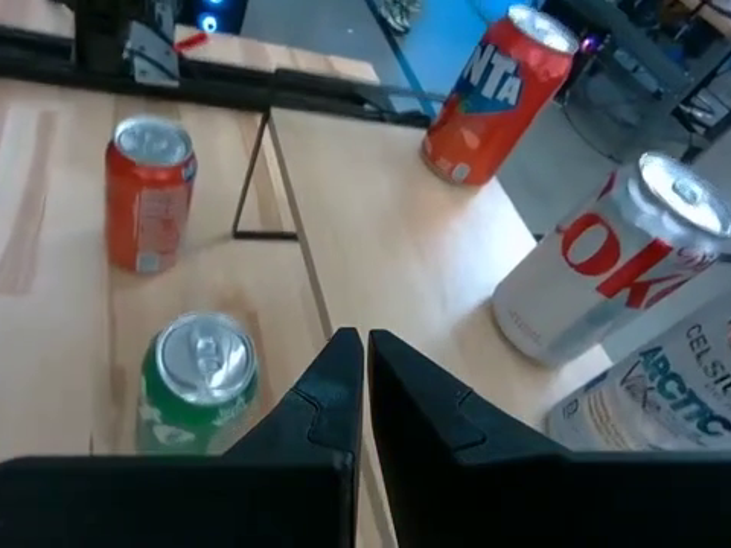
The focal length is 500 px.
depth at point (273, 171): 560mm
larger camera distance point (676, 361) or point (727, 79): point (727, 79)
point (250, 102) camera range: 605mm
depth of point (76, 331): 358mm
point (632, 108) to point (185, 206) depth separation: 3024mm
real distance point (676, 361) to point (76, 331): 377mm
